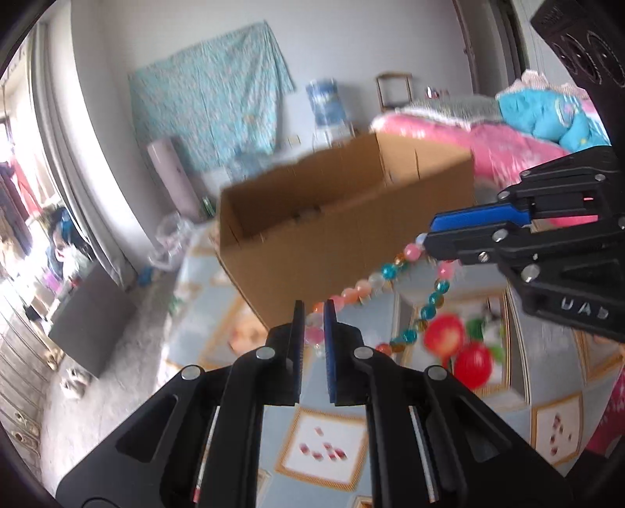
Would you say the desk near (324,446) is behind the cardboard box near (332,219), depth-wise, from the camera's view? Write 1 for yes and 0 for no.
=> 0
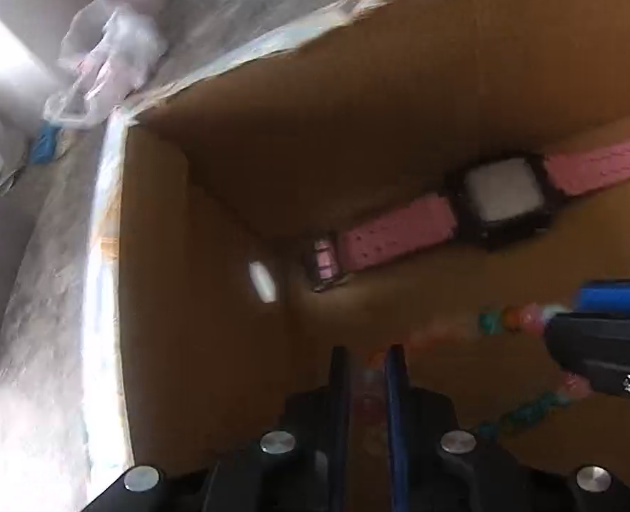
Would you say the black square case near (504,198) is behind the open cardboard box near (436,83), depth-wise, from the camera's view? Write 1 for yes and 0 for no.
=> 1
